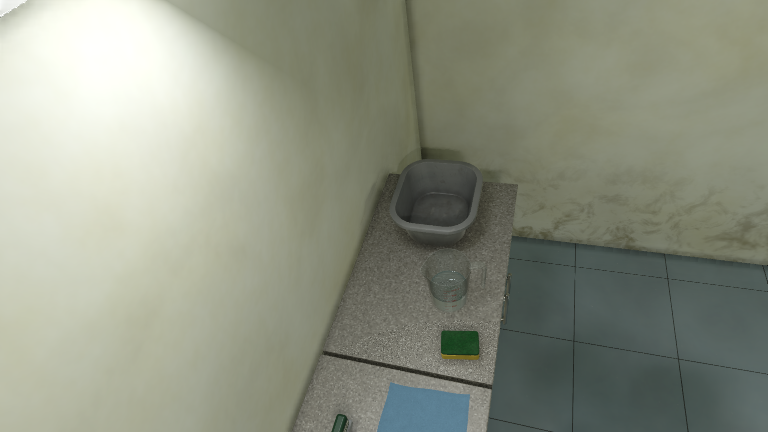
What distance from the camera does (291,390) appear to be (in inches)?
44.15

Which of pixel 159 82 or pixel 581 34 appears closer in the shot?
pixel 159 82

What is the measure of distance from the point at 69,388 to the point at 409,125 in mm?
1565

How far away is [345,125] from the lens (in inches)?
49.82

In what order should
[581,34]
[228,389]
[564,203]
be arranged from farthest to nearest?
1. [564,203]
2. [581,34]
3. [228,389]

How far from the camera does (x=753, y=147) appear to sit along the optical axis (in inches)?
68.38

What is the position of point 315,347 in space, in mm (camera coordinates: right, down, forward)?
(-178, 342, 1234)

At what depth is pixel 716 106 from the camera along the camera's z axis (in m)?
1.660

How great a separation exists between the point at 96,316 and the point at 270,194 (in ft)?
1.358

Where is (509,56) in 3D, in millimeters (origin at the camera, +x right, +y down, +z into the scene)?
(457, -580, 1727)

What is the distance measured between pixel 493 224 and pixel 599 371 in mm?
918

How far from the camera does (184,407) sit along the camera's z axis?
748mm

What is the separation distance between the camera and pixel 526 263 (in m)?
2.321

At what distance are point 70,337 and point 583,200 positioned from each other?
204.8 centimetres

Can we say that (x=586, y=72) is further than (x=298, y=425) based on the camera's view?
Yes

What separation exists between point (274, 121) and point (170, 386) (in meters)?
0.495

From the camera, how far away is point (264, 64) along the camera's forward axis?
0.859 meters

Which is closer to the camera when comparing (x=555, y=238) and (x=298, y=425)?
(x=298, y=425)

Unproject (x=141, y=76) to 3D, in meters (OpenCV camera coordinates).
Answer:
(-0.304, -0.175, 0.595)

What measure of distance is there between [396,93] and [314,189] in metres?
0.718

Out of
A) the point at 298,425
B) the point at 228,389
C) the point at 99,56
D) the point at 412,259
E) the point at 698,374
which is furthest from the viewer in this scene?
the point at 698,374

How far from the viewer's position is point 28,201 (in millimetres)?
476

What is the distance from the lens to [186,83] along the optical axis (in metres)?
0.673
